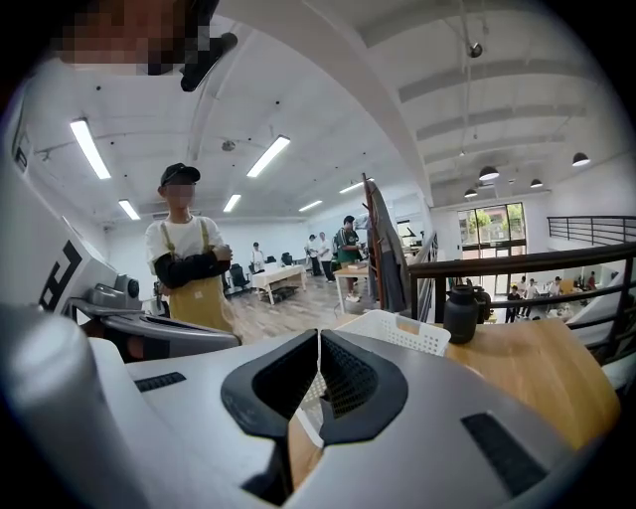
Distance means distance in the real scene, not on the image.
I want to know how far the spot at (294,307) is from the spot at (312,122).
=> approx. 381cm
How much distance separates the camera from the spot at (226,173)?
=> approx. 325cm
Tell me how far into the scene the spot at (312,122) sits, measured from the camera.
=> approx. 238cm
